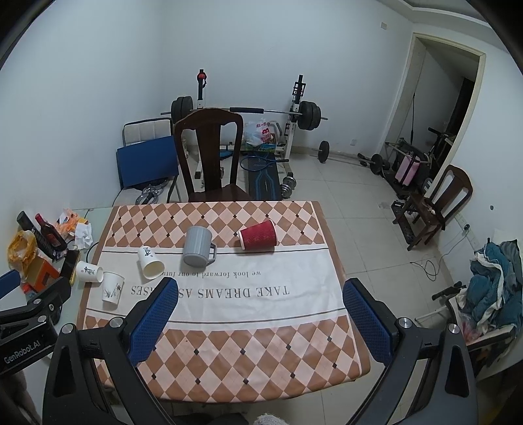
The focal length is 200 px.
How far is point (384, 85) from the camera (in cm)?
181.3
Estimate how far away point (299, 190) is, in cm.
204.3
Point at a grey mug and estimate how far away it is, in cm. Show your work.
Position in the image: (196, 246)
Opposite edges: (196, 267), (205, 227)
Size in the image = sqrt((205 - 196)^2 + (267 - 227)^2) = 41 px
True size: about 12.3 cm
Distance from the camera = focal length * true size / size in the image = 200 * 12.3 / 41 = 60.0 cm
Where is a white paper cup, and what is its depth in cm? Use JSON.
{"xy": [149, 262], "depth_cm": 50.3}
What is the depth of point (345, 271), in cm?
143.5
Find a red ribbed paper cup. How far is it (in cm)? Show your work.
Position in the image: (258, 235)
Opposite edges: (240, 242), (275, 232)
Size in the image = sqrt((275 - 240)^2 + (242 - 232)^2) = 36 px
True size: about 10.9 cm
Distance from the camera = focal length * true size / size in the image = 200 * 10.9 / 36 = 60.6 cm
